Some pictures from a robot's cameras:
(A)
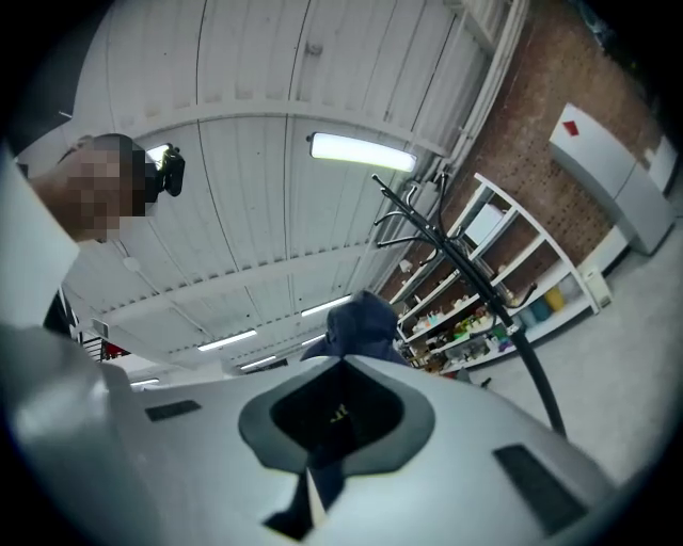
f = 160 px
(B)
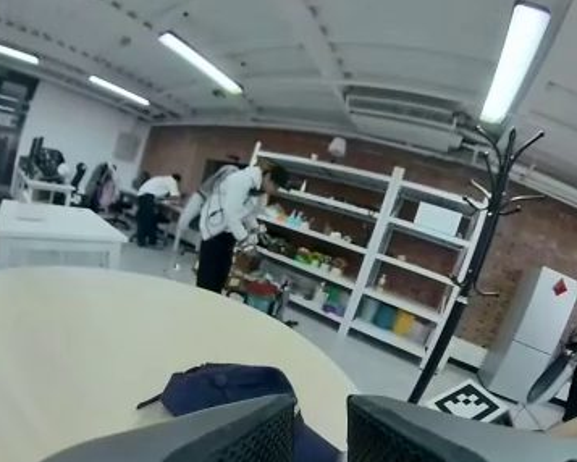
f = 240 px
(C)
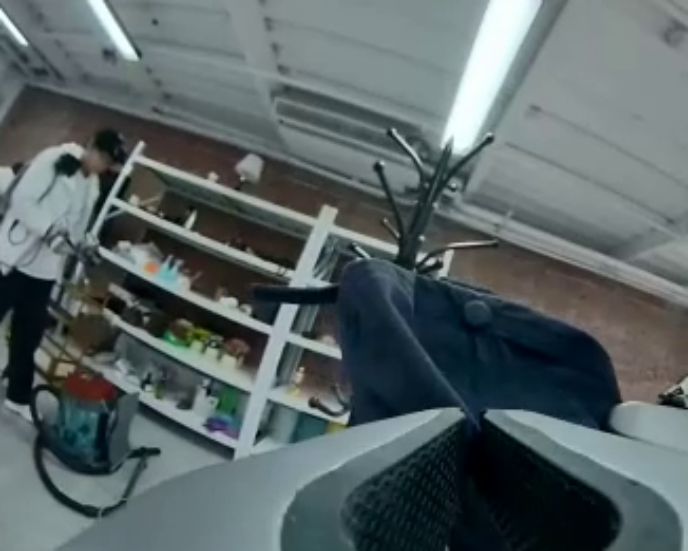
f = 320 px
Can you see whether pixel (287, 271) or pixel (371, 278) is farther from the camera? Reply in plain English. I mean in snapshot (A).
The farther one is pixel (371, 278).
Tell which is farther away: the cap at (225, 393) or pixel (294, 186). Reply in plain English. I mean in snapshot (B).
Pixel (294, 186), it's more distant.
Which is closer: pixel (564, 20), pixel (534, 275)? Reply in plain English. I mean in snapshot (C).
That's pixel (564, 20).
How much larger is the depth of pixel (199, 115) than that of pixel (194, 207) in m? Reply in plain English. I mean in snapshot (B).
2.85 m.
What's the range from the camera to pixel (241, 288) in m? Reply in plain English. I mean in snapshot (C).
The depth is 3.08 m.
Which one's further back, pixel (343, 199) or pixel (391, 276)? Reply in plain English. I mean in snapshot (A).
Pixel (391, 276) is the more distant one.
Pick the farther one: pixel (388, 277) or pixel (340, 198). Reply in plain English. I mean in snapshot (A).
It would be pixel (388, 277).
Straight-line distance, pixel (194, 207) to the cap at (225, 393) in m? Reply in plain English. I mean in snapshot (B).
I'd say 2.26 m.
